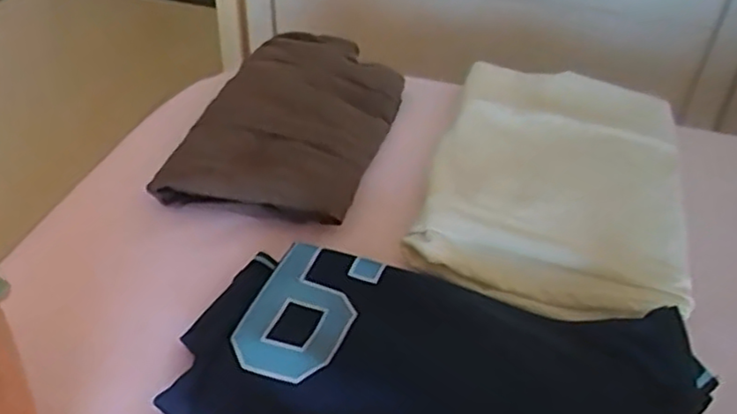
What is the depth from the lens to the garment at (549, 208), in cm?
55.5
